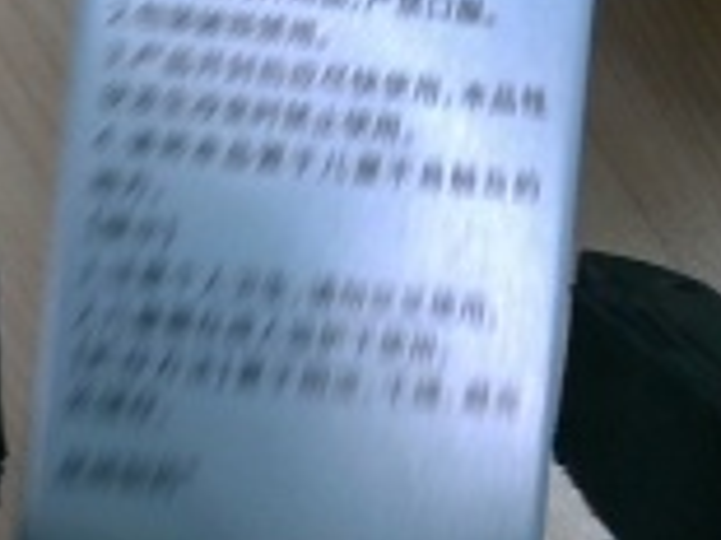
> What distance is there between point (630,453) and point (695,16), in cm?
10.0
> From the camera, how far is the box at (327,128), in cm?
9.0
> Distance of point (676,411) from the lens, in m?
0.083
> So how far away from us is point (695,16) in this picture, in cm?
16.8
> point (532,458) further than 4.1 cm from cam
yes
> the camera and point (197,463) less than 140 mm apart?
yes
